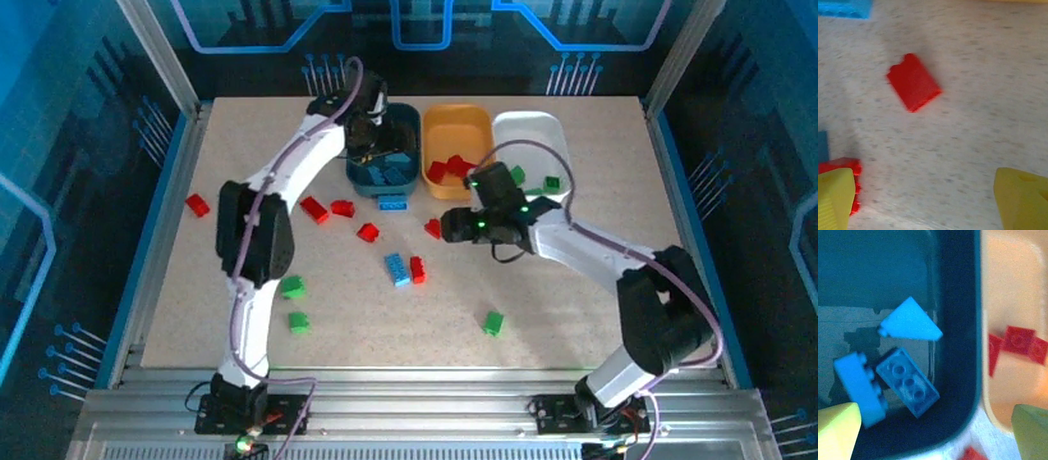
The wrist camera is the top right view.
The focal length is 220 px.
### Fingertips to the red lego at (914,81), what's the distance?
3.8 in

